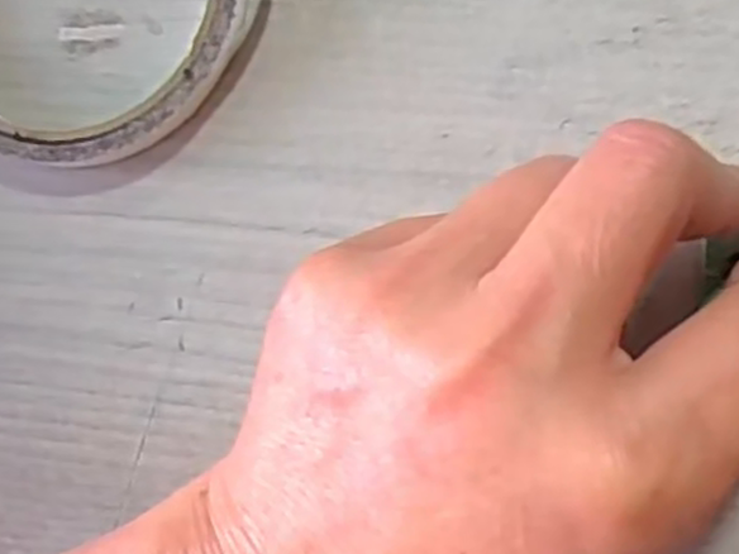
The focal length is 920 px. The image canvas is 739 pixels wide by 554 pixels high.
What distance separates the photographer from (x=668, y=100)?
203mm

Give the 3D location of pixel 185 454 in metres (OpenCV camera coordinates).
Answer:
(-0.044, 0.042, 0.223)

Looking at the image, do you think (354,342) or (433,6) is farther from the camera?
(433,6)

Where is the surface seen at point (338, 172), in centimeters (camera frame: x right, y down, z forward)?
(-0.7, -2.5, 21.7)

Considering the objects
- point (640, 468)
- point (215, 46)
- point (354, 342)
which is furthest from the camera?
point (215, 46)

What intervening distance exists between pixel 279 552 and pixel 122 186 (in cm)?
10.0

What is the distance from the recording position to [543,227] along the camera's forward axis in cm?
15.4

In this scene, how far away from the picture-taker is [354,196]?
21.6 centimetres

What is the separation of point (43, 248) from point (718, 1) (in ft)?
0.55

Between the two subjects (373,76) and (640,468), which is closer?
(640,468)

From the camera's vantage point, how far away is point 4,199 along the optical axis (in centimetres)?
22.7

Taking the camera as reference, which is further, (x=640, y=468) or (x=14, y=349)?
(x=14, y=349)

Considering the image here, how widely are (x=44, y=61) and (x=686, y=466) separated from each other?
173 mm

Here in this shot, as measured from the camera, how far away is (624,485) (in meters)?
0.14

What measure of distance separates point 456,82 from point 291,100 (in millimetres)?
39

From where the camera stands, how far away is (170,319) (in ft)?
0.72

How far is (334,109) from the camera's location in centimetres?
21.6

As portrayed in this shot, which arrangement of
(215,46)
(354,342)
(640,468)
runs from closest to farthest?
(640,468) < (354,342) < (215,46)

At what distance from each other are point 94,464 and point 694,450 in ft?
0.47

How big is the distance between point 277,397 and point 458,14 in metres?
0.10

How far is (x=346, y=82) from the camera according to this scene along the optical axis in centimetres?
21.5

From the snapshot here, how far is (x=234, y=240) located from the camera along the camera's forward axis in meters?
0.22

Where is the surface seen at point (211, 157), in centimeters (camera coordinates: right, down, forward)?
(-3.8, -2.9, 22.0)
